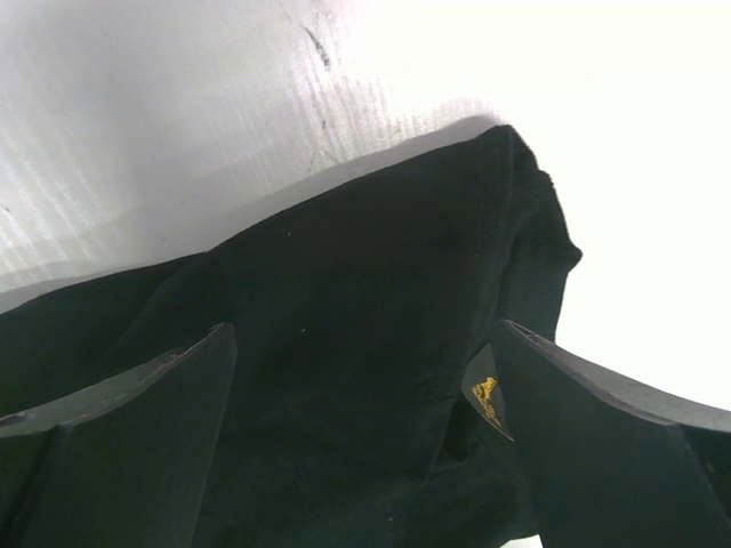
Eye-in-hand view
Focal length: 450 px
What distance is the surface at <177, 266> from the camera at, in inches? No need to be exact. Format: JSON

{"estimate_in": 7}

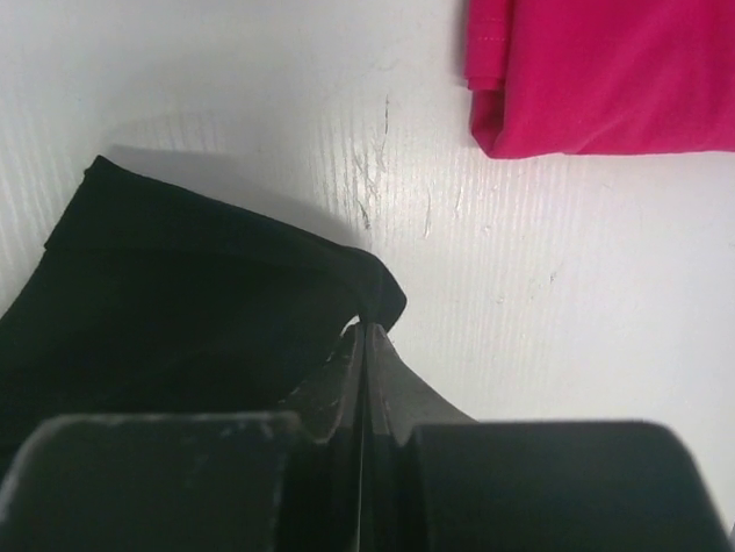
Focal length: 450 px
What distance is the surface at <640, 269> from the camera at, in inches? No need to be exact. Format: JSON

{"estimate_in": 10}

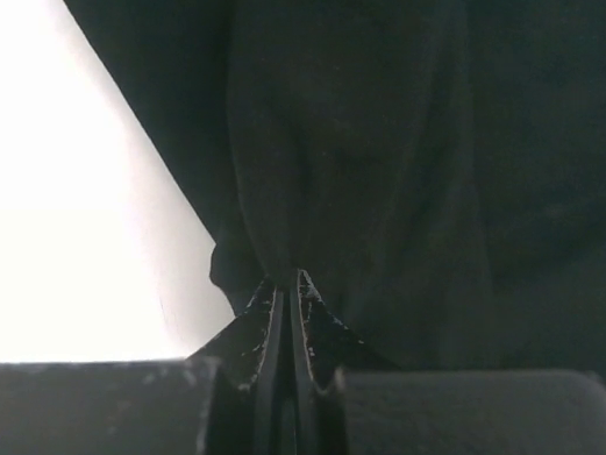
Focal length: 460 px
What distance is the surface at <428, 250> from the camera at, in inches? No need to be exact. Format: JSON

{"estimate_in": 7}

